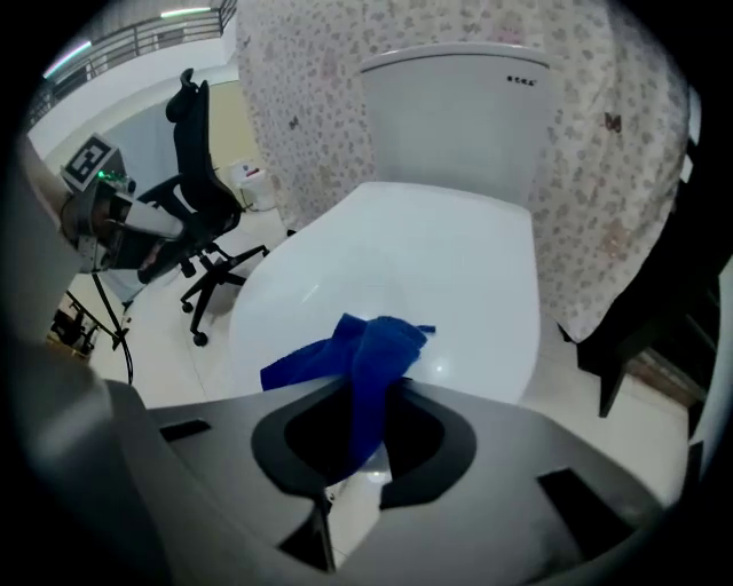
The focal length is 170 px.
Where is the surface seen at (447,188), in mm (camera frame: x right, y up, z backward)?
(150, 195, -286)

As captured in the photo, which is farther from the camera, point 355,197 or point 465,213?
point 355,197

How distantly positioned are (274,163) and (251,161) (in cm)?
123.0

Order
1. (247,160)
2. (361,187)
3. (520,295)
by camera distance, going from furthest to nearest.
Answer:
(247,160)
(361,187)
(520,295)

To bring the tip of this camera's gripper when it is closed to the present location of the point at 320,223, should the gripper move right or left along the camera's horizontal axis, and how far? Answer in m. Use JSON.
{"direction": "left", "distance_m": 0.080}

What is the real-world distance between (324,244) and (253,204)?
2.31 m

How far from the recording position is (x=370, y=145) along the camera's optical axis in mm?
531

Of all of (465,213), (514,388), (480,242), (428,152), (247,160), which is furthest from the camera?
(247,160)

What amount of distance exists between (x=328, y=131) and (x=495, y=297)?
851 mm

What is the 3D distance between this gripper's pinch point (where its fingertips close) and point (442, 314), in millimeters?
97

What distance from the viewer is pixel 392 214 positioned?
0.880 feet

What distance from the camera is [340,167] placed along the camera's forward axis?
0.67m

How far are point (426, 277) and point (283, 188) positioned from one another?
1.24 metres

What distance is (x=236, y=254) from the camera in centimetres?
115.3

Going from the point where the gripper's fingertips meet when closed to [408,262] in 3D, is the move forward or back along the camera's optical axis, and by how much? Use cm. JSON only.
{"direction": "forward", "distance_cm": 9.5}

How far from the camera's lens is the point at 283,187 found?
992 millimetres

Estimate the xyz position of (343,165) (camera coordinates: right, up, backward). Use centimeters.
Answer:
(-11.1, 54.5, -65.6)

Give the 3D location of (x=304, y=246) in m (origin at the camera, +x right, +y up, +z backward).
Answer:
(-0.101, 0.068, -0.257)

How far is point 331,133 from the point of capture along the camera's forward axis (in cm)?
56.9

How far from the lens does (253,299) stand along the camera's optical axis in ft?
0.65

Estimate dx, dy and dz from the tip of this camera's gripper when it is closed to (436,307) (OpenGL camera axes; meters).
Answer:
(0.074, 0.036, -0.055)

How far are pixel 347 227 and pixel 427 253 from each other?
0.450 feet

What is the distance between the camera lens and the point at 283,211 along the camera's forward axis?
1.17 metres

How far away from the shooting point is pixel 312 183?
833 mm

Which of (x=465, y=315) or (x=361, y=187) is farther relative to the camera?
(x=361, y=187)

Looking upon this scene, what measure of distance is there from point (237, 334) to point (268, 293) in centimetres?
6.3
